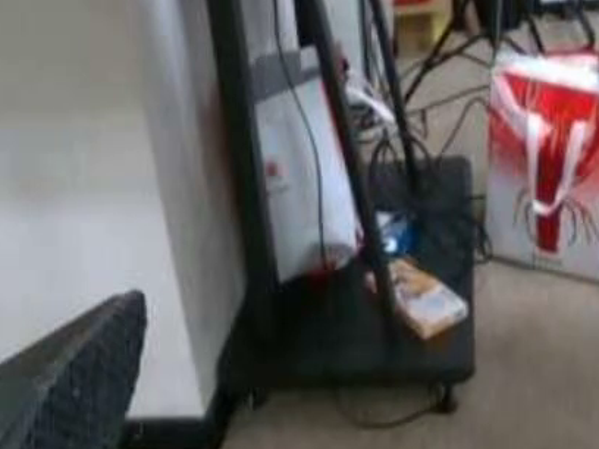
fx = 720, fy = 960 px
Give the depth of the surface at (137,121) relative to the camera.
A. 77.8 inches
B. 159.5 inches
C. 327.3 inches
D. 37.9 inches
D
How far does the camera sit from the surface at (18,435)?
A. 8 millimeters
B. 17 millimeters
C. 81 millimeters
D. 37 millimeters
C
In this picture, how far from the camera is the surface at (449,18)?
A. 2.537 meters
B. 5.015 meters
A
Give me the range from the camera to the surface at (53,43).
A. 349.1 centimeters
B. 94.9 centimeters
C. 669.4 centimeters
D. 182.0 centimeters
B
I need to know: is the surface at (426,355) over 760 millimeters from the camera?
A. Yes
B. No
A
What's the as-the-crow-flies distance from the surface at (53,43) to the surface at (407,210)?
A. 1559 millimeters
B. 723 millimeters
B
